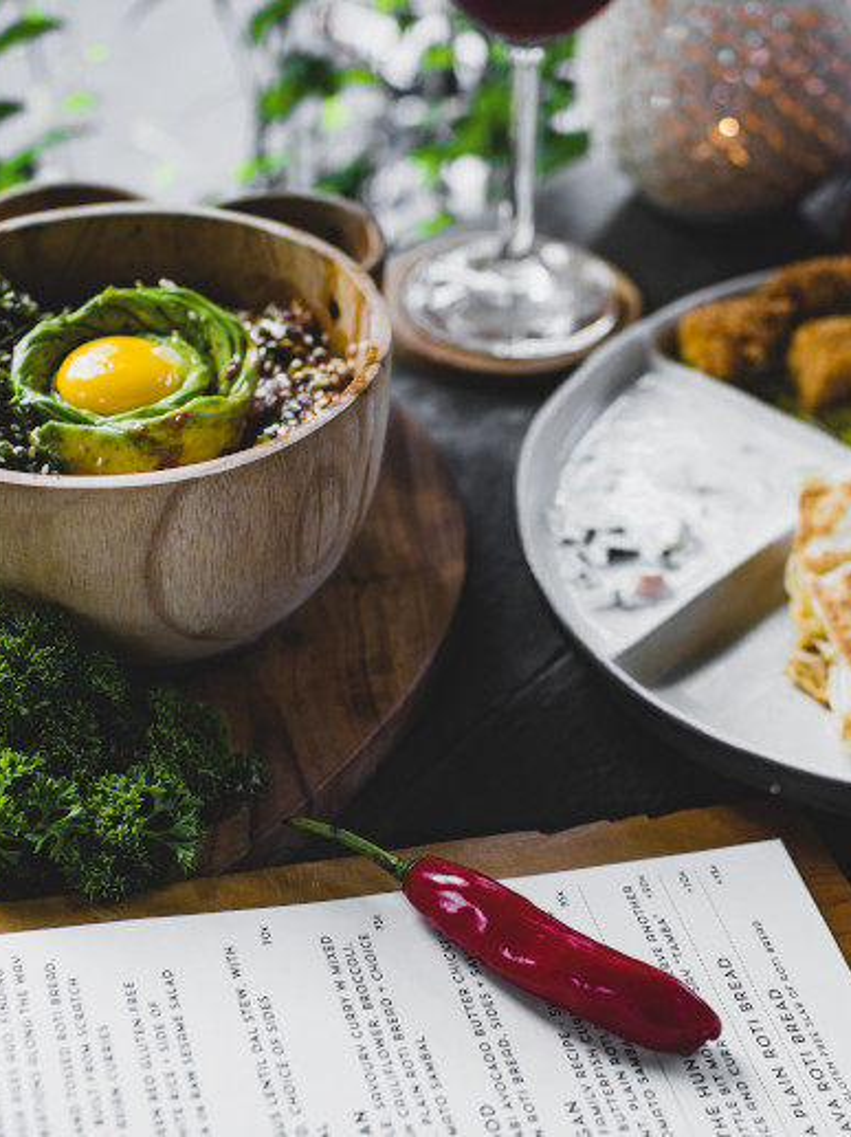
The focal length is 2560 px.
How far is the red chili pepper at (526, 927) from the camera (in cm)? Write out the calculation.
Endpoints: (292, 818), (709, 1044)
True span ≈ 11.2 cm
Span in pixels = √((709 - 292)² + (1044 - 818)²) = 474 px
Distance = focal length · true span / span in pixels = 2560 · 11.2 / 474 = 60.5 cm
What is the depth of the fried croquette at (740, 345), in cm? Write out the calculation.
Endpoints: (675, 331), (788, 330)
True span ≈ 3.6 cm
Span in pixels = √((788 - 675)² + (331 - 330)²) = 113 px
Distance = focal length · true span / span in pixels = 2560 · 3.6 / 113 = 81.6 cm
